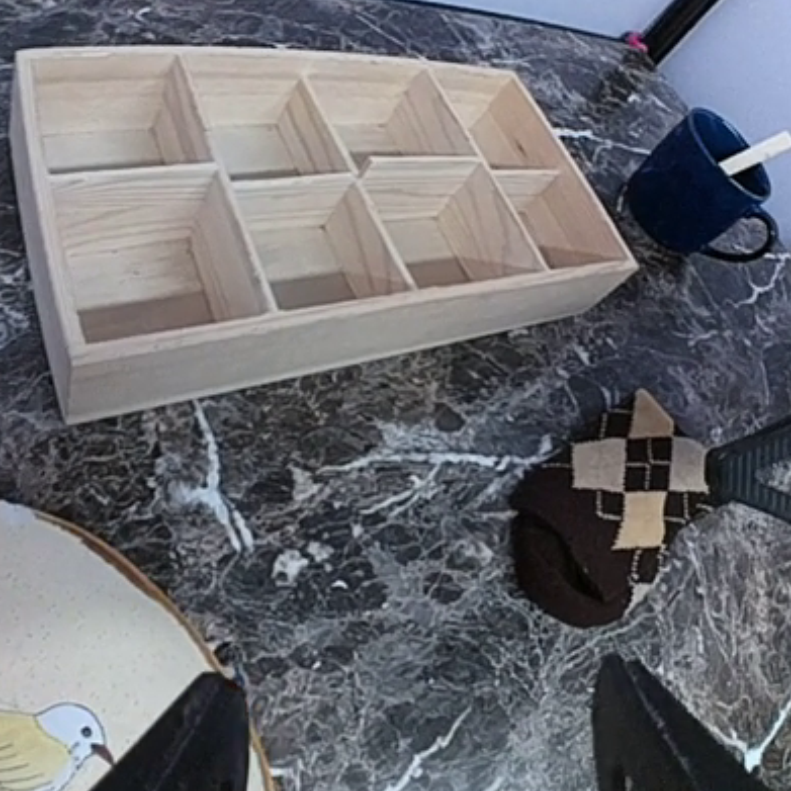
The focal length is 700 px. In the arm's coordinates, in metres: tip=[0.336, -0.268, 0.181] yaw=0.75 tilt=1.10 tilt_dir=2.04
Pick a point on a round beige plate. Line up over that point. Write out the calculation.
Round beige plate: pixel (39, 620)
Going straight down, the gripper lands at: (194, 723)
Gap right in the picture ≈ -0.060 m
Gap up in the picture ≈ 0.027 m
Picture right, in the arm's axes = (cos(yaw), sin(yaw)) = (cos(0.75), sin(0.75)) = (0.732, 0.682)
Picture up, in the arm's axes = (-sin(yaw), cos(yaw)) = (-0.682, 0.732)
Move = gap right × picture right + gap up × picture up = -0.060 × (0.732, 0.682) + 0.027 × (-0.682, 0.732) = (-0.062, -0.021) m
Target = tip + move = (0.336, -0.268) + (-0.062, -0.021) = (0.274, -0.289) m
Length of the move = √((-0.062)² + (-0.021)²) = 0.065 m
Lined up already (within 0.02 m)? 0.065 ≥ 0.02, so no
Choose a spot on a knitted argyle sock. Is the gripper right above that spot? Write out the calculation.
Knitted argyle sock: pixel (599, 508)
Going straight down, the gripper lands at: (194, 723)
Gap right in the picture ≈ 0.182 m
Gap up in the picture ≈ 0.106 m
Picture right, in the arm's axes = (cos(yaw), sin(yaw)) = (cos(0.75), sin(0.75)) = (0.732, 0.682)
Picture up, in the arm's axes = (-sin(yaw), cos(yaw)) = (-0.682, 0.732)
Move = gap right × picture right + gap up × picture up = 0.182 × (0.732, 0.682) + 0.106 × (-0.682, 0.732) = (0.061, 0.202) m
Target = tip + move = (0.336, -0.268) + (0.061, 0.202) = (0.397, -0.066) m
Length of the move = √(0.061² + 0.202²) = 0.211 m
Lined up (within 0.02 m)? 0.211 ≥ 0.02, so no
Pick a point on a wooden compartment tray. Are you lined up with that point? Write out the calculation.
Wooden compartment tray: pixel (425, 170)
Going straight down, the gripper lands at: (194, 723)
Gap right in the picture ≈ 0.072 m
Gap up in the picture ≈ 0.259 m
Picture right, in the arm's axes = (cos(yaw), sin(yaw)) = (cos(0.75), sin(0.75)) = (0.732, 0.682)
Picture up, in the arm's axes = (-sin(yaw), cos(yaw)) = (-0.682, 0.732)
Move = gap right × picture right + gap up × picture up = 0.072 × (0.732, 0.682) + 0.259 × (-0.682, 0.732) = (-0.124, 0.239) m
Target = tip + move = (0.336, -0.268) + (-0.124, 0.239) = (0.212, -0.029) m
Length of the move = √((-0.124)² + 0.239²) = 0.269 m
Lined up (within 0.02 m)? 0.269 ≥ 0.02, so no
